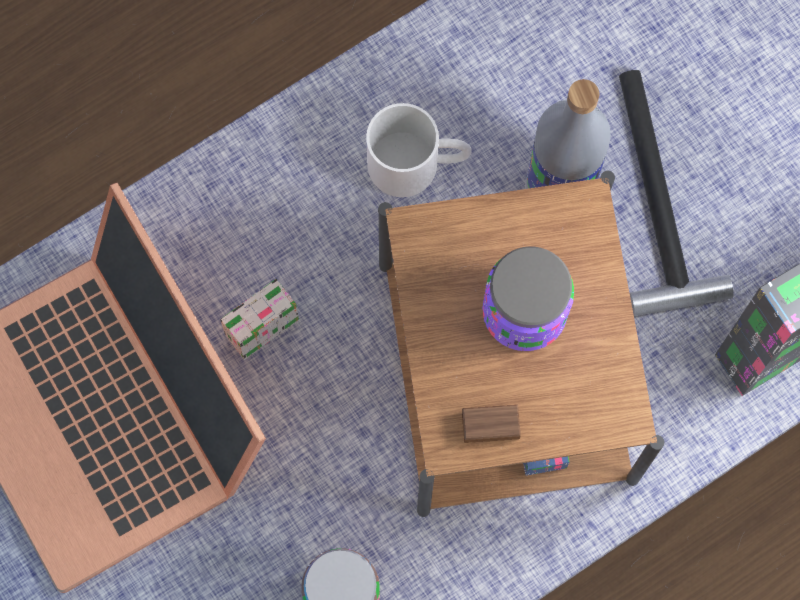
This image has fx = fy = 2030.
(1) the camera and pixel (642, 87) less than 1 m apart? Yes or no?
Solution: No
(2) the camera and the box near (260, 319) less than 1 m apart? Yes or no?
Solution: No
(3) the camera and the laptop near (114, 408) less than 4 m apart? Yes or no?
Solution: Yes
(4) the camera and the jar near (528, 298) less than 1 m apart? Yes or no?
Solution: No
